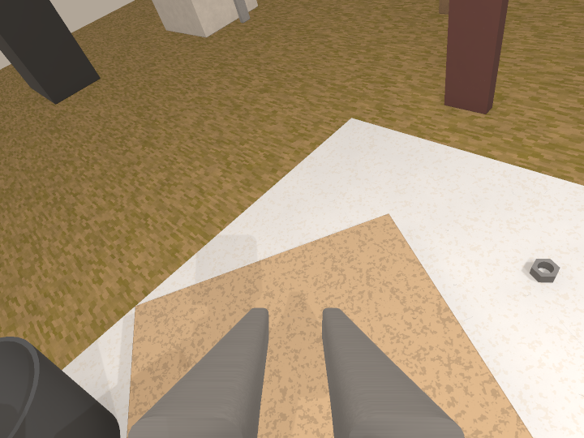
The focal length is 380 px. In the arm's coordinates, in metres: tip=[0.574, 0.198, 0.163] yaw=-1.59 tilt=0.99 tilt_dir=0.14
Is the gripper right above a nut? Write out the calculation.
Nut: pixel (546, 265)
Spot straight below the gripper: (332, 396)
Error right in the picture ≈ 0.164 m
Error up in the picture ≈ 0.094 m
Picture right, in the arm's axes = (cos(yaw), sin(yaw)) = (cos(-1.59), sin(-1.59)) = (-0.019, -1.000)
Picture up, in the arm's axes = (-sin(yaw), cos(yaw)) = (1.000, -0.019)
Move = error right × picture right + error up × picture up = 0.164 × (-0.019, -1.000) + 0.094 × (1.000, -0.019) = (0.091, -0.166) m
Goal = tip + move = (0.574, 0.198) + (0.091, -0.166) = (0.665, 0.032) m
Length of the move = √(0.091² + (-0.166)²) = 0.189 m
Lined up (within 0.02 m)? 0.189 ≥ 0.02, so no
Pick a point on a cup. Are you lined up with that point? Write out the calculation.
Cup: pixel (47, 400)
Spot straight below the gripper: (332, 396)
Error right in the picture ≈ -0.156 m
Error up in the picture ≈ -0.006 m
Picture right, in the arm's axes = (cos(yaw), sin(yaw)) = (cos(-1.59), sin(-1.59)) = (-0.019, -1.000)
Picture up, in the arm's axes = (-sin(yaw), cos(yaw)) = (1.000, -0.019)
Move = error right × picture right + error up × picture up = -0.156 × (-0.019, -1.000) + (-0.006) × (1.000, -0.019) = (-0.003, 0.156) m
Goal = tip + move = (0.574, 0.198) + (-0.003, 0.156) = (0.571, 0.354) m
Length of the move = √((-0.003)² + 0.156²) = 0.156 m
Lined up (within 0.02 m)? 0.156 ≥ 0.02, so no
